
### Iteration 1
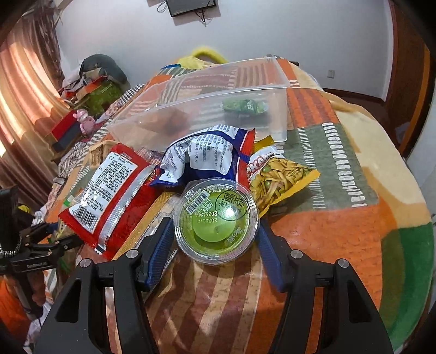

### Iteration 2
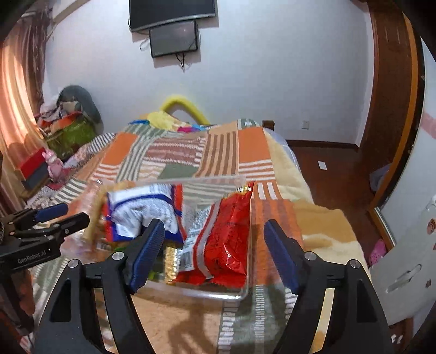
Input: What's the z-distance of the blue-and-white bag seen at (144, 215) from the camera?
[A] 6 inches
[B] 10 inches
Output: [A]
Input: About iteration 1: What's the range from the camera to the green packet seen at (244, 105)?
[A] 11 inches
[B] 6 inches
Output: [B]
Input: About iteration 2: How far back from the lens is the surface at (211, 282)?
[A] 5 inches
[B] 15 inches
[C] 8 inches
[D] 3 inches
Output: [A]
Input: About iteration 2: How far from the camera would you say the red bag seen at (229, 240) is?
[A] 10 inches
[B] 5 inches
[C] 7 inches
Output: [B]
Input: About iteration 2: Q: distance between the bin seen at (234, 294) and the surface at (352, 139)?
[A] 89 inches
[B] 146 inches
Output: [A]
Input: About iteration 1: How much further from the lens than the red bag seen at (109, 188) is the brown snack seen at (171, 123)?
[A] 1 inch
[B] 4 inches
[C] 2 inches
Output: [C]
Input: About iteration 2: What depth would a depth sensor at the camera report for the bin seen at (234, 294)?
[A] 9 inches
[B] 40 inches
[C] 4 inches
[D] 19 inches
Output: [C]
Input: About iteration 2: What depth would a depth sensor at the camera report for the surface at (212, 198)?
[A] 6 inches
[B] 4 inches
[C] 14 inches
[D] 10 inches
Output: [D]
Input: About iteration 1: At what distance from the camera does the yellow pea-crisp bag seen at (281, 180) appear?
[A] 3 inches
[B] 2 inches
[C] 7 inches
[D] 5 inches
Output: [D]
